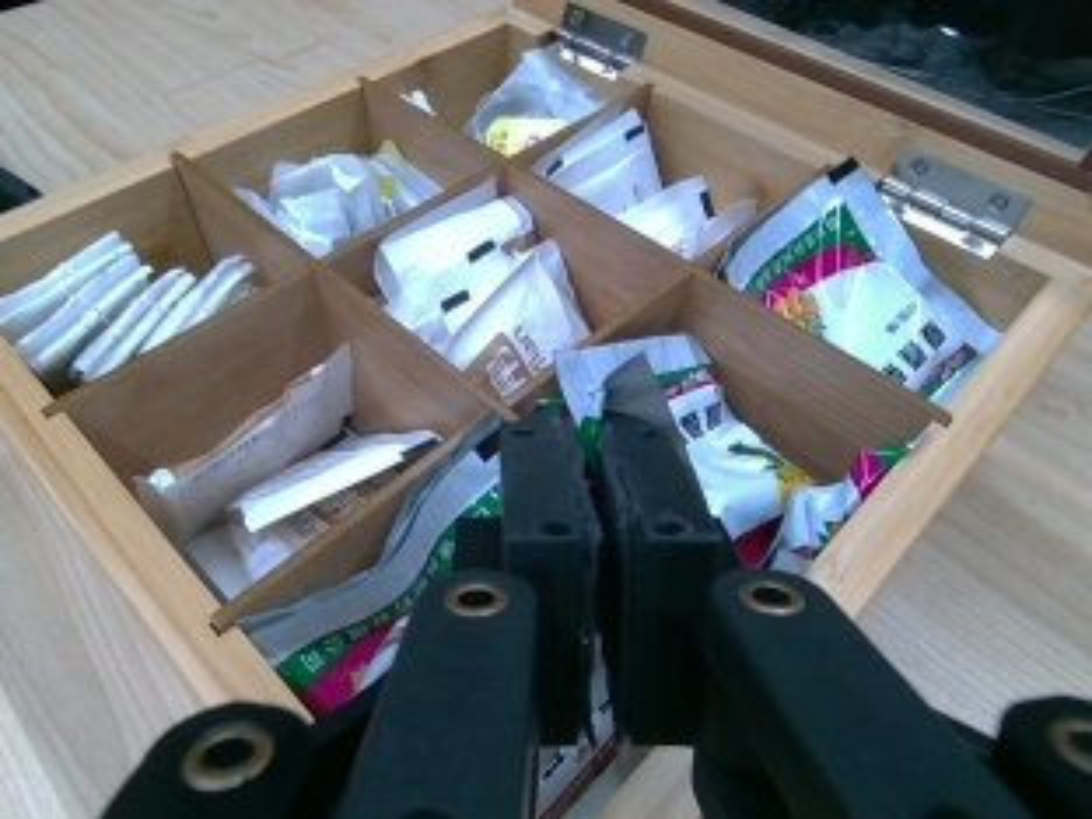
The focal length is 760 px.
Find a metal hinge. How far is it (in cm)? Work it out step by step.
Location: (943, 201)
Edges: (891, 175), (1009, 229)
Apparent span = √((1009 − 891)² + (229 − 175)²) = 130 px
Actual span ≈ 3.6 cm
Depth = focal length × actual span ÷ apparent span = 760 × 3.6 ÷ 130 = 21.0 cm
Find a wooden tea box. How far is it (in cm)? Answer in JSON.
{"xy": [761, 106], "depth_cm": 24.7}
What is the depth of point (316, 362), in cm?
21.3
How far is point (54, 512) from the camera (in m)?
0.236
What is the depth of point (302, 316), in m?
0.201
